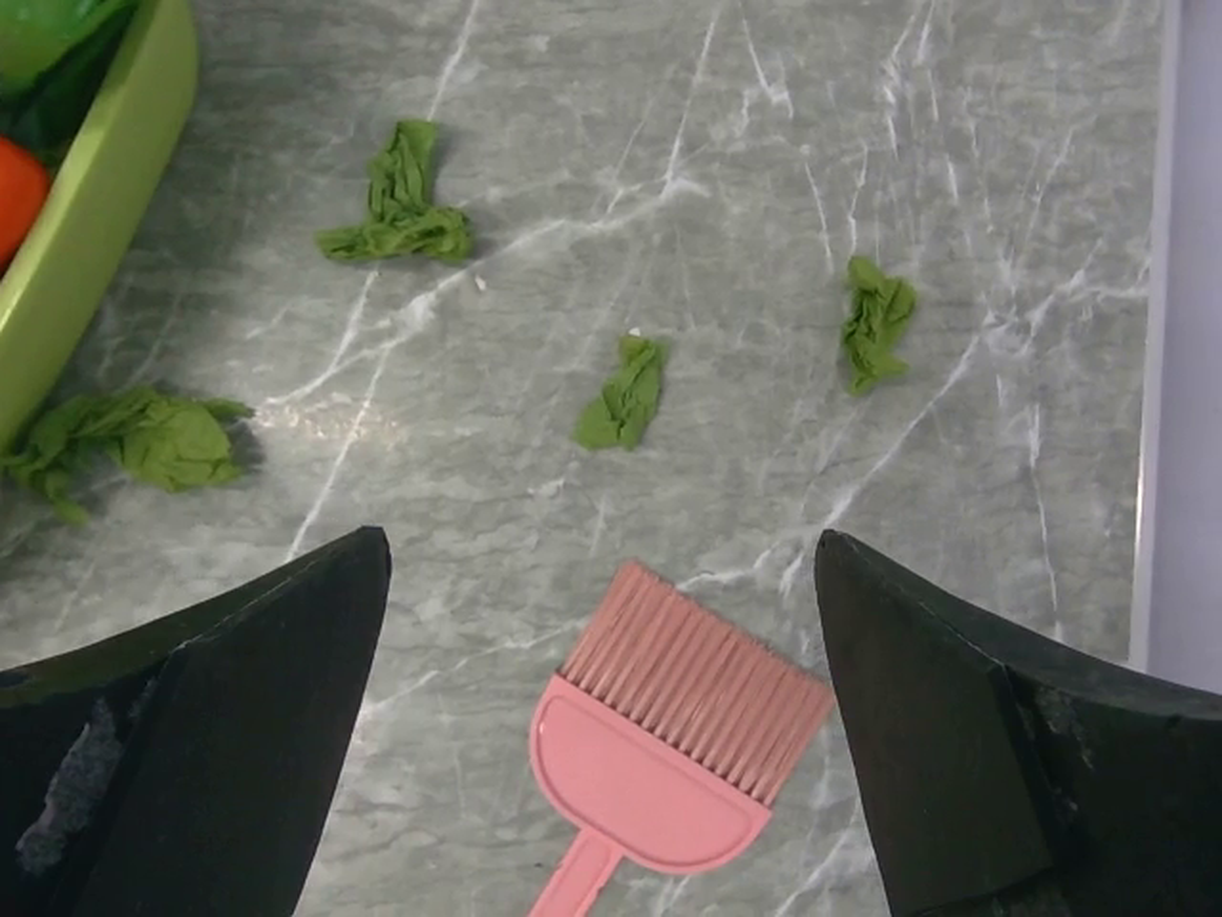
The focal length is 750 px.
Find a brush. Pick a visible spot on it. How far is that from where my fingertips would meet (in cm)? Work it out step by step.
Where the fingertips would meet: at (598, 547), depth ≈ 14.9 cm
Brush: at (673, 726), depth ≈ 35.3 cm
Forward = object depth − fingertip depth = 35.3 − 14.9 = 20.4 cm
Right of the fingertips ≈ 2.8 cm
Down from the fingertips ≈ 11.0 cm
Straight-line distance = √(forward² + right² + down²) = √(20.4² + 2.8² + 11.0²) = 23.3 cm
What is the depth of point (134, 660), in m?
0.081
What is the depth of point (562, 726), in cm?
34.6
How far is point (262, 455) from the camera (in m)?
0.344
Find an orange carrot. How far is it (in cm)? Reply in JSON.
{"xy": [35, 176], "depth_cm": 25.9}
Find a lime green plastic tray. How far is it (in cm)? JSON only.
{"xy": [52, 287], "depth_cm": 27.9}
